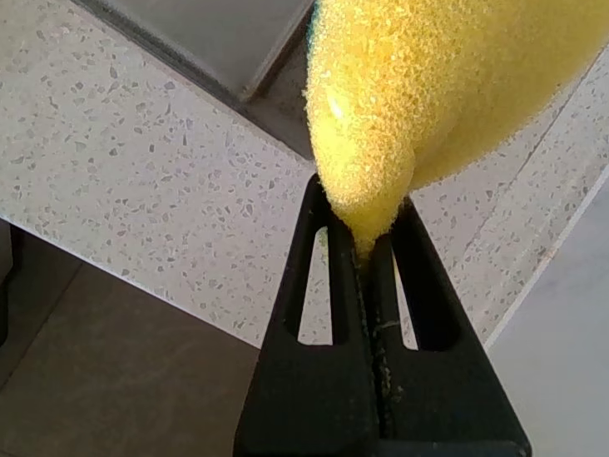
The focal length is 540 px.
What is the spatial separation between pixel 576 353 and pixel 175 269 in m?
0.204

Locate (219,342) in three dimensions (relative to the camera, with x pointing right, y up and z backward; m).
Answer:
(-0.210, -0.280, -1.335)

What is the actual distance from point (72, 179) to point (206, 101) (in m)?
0.075

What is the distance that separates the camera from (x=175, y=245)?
28.0 centimetres

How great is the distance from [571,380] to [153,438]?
127.2cm

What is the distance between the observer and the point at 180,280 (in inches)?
11.28

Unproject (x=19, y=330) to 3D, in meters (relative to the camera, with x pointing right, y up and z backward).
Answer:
(-0.631, -0.224, -1.192)

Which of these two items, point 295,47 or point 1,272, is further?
point 1,272

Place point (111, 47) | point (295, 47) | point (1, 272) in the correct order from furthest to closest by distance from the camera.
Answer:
point (1, 272) > point (295, 47) > point (111, 47)

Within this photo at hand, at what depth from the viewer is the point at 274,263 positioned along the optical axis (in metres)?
0.299

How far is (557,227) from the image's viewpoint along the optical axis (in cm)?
29.3

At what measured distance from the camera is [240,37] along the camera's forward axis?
45.3 centimetres

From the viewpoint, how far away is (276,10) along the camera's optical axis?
455mm

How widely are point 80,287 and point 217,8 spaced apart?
937mm

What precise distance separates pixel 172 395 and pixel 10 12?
1224 millimetres

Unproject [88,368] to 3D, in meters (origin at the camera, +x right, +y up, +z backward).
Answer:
(-0.501, -0.323, -1.254)

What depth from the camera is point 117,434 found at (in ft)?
4.295

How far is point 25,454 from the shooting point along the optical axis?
1.253 metres

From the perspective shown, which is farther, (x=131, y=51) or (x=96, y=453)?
(x=96, y=453)

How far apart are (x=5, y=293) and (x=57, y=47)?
82.7 centimetres

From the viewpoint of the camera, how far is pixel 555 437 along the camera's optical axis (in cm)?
25.0

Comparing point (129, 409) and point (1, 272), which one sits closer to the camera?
point (1, 272)

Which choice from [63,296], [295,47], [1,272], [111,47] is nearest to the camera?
[111,47]
